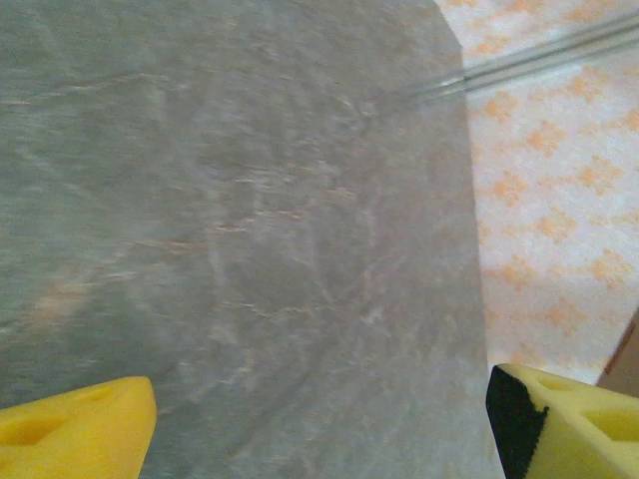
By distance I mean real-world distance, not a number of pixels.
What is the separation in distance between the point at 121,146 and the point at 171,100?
0.031 metres

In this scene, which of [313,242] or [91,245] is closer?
[91,245]

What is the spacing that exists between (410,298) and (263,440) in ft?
0.648

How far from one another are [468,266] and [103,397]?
504mm

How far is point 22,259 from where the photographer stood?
108mm

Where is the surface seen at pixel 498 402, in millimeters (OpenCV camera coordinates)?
(40, 35, 85)

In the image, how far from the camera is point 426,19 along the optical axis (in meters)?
0.455

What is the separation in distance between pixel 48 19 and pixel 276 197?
0.112 meters

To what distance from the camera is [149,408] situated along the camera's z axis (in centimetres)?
8.9

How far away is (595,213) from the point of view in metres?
0.581

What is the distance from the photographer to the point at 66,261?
0.384 ft

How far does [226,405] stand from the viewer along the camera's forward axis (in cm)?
16.2

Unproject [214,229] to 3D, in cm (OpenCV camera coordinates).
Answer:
(-4.2, -0.5, 16.6)

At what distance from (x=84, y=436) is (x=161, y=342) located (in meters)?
0.079

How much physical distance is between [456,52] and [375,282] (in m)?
0.448

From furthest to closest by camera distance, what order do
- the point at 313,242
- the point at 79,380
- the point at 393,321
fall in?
the point at 393,321
the point at 313,242
the point at 79,380

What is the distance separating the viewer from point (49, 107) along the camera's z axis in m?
0.117

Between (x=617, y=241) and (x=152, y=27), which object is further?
(x=617, y=241)

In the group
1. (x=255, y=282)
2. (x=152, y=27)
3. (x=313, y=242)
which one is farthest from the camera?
(x=313, y=242)

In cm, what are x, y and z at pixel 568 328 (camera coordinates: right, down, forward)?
(38.7, 13.5, 59.3)

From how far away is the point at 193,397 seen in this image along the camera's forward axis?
0.150m

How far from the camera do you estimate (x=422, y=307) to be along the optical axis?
361mm

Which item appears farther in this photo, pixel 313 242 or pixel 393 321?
pixel 393 321
